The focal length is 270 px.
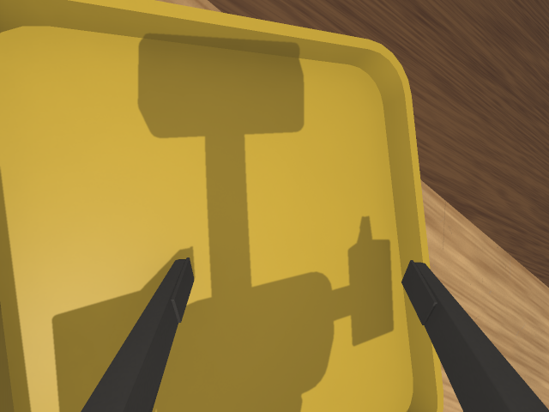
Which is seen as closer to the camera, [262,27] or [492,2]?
[262,27]

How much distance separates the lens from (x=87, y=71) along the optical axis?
9.0cm

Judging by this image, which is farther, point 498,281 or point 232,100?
point 498,281

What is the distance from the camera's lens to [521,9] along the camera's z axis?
8.27 inches

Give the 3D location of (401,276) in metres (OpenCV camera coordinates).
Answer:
(0.068, 0.038, 0.144)

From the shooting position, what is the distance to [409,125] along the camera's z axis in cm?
13.2

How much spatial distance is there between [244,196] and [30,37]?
0.09m

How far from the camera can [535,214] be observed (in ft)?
0.68

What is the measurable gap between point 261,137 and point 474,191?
15.2 centimetres

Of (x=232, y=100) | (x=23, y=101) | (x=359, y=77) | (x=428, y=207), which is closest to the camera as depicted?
(x=23, y=101)

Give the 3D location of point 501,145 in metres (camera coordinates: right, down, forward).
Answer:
(0.161, -0.043, 0.192)

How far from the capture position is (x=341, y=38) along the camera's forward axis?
0.383ft

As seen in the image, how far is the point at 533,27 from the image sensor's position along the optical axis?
0.22 meters

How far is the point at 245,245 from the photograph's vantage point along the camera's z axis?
0.11 m

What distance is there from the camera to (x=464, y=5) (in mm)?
181

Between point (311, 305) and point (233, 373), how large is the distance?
0.04 meters

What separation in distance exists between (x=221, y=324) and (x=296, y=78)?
0.11 m

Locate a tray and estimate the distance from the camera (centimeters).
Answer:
[216, 185], 10.6 centimeters
